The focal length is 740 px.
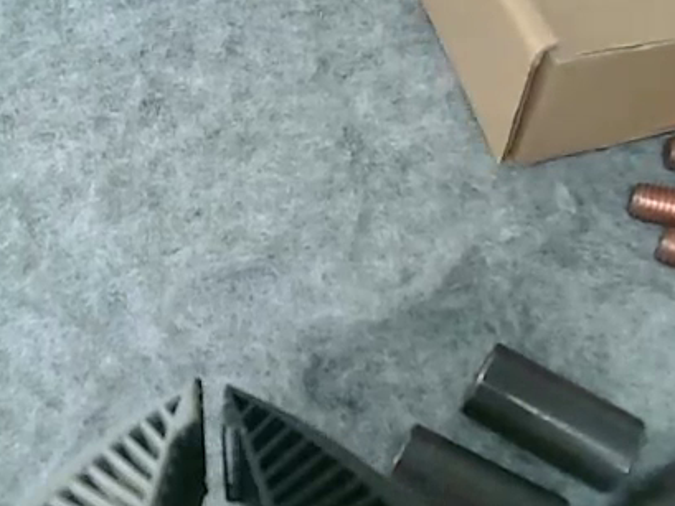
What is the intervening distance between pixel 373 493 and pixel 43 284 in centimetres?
12.9

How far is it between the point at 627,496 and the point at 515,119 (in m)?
0.09

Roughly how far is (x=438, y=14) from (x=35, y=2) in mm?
131

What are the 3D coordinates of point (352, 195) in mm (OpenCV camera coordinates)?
(4, -15, 201)

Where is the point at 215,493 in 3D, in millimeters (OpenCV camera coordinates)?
(-27, 54, 164)

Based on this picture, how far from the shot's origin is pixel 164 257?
7.65 inches

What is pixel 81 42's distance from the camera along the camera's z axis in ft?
0.77

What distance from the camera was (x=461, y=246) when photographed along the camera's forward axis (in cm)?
19.2

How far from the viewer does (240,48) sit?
22.8 centimetres

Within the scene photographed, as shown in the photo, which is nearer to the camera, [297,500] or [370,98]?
[297,500]

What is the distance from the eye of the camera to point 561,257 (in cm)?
18.9

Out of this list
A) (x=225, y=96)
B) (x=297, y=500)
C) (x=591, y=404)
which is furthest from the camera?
(x=225, y=96)

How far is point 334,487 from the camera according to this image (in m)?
0.10

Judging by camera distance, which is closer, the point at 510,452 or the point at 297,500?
the point at 297,500

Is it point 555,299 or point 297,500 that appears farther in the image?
point 555,299

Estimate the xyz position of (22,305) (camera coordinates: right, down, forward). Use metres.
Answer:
(-0.083, 0.014, 0.190)

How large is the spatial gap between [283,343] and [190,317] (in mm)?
25

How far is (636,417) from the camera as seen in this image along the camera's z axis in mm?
161

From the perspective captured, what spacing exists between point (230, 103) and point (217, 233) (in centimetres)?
4.4

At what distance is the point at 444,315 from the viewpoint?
183 millimetres

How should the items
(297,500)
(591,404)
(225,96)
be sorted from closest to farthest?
1. (297,500)
2. (591,404)
3. (225,96)

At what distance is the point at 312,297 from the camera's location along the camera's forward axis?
0.613 ft

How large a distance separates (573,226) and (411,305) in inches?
1.83
